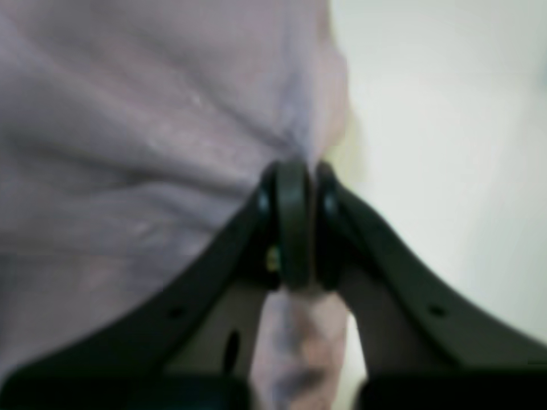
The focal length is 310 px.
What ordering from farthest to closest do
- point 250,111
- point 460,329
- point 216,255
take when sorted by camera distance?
point 250,111, point 216,255, point 460,329

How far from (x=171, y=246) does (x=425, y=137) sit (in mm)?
124

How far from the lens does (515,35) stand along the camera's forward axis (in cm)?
13.4

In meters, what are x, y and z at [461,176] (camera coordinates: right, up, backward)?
(0.094, 0.014, -0.145)

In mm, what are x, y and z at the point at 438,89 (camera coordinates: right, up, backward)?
(76, 54, -137)

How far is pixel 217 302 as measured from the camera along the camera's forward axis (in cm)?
6.3

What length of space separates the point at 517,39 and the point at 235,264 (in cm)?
16.7

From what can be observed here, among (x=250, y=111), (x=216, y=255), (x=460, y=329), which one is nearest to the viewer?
(x=460, y=329)

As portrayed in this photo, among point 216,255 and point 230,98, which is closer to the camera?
point 216,255

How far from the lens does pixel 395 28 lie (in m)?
0.130

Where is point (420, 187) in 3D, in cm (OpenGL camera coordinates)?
(7.2, 0.8, -14.4)

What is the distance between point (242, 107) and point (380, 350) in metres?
0.096

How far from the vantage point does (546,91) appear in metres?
0.141

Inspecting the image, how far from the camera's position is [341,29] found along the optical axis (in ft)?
0.426

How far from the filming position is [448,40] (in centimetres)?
13.3

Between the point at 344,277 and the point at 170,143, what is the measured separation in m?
0.082

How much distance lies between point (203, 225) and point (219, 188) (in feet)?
0.057

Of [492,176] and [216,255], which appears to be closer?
[216,255]

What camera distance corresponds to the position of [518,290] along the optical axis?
6.26 inches

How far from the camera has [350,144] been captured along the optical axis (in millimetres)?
137

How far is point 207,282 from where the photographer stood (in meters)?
0.068

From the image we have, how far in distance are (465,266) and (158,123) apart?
0.160 m

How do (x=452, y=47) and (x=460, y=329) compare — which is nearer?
(x=460, y=329)
